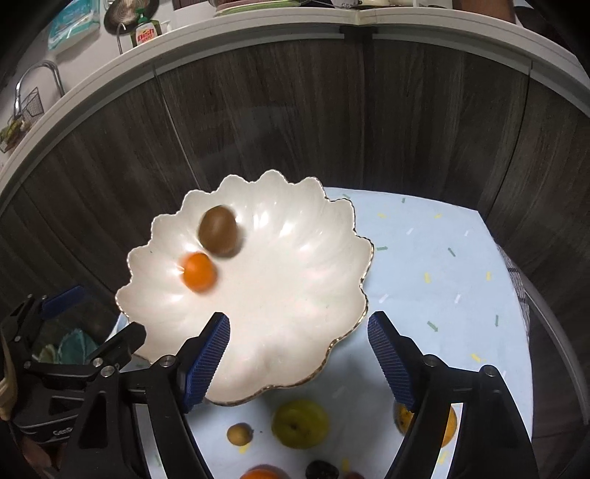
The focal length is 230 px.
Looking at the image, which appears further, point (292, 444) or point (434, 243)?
point (434, 243)

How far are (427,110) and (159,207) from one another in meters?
0.594

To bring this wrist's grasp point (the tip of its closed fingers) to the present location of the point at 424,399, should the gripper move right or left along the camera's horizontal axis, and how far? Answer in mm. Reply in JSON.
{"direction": "right", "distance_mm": 39}

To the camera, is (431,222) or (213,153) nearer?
(431,222)

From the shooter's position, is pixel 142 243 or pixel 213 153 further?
pixel 142 243

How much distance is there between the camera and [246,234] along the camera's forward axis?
0.311m

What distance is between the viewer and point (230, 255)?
29.8 cm

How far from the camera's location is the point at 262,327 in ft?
0.749

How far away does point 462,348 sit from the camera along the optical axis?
0.181 meters

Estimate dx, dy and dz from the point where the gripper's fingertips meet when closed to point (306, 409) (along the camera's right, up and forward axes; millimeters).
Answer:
(5, -83, 16)

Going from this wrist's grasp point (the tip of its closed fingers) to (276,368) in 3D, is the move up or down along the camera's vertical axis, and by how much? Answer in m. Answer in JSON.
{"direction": "down", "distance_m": 0.065}

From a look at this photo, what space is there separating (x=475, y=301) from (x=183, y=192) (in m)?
0.553

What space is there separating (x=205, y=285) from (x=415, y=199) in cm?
33.8

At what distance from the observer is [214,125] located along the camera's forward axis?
37.3 cm

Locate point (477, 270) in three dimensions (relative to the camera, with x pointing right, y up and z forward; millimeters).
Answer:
(237, -22, 231)

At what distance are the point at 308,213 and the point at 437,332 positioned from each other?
20.7 centimetres

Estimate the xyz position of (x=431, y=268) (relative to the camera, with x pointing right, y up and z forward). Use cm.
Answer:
(16.7, -1.7, 25.0)

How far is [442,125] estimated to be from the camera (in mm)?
307

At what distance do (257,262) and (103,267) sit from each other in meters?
0.489

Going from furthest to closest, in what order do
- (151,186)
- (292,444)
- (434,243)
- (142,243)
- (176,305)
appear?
(142,243)
(151,186)
(434,243)
(176,305)
(292,444)

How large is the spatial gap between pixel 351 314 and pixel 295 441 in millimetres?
116

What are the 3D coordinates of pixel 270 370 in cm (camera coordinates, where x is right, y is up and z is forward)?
(-2.4, -10.4, 18.4)

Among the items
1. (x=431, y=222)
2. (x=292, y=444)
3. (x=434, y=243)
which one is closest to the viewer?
(x=292, y=444)

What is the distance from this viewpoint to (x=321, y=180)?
1.943 ft

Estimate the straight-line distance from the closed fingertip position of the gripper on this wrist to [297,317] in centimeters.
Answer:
10.5

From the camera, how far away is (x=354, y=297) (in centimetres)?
18.8

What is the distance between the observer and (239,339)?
0.221 m
